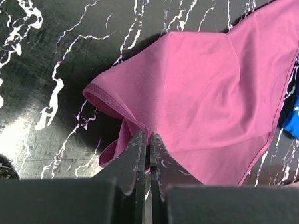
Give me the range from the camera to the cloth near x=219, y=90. Looks like 0.377 m.
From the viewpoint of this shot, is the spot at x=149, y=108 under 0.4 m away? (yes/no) yes
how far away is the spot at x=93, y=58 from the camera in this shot It's about 0.267 m away.
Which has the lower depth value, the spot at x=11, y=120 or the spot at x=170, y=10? Closer: the spot at x=11, y=120
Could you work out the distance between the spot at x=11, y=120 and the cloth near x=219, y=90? Somewhere around 0.271 m.
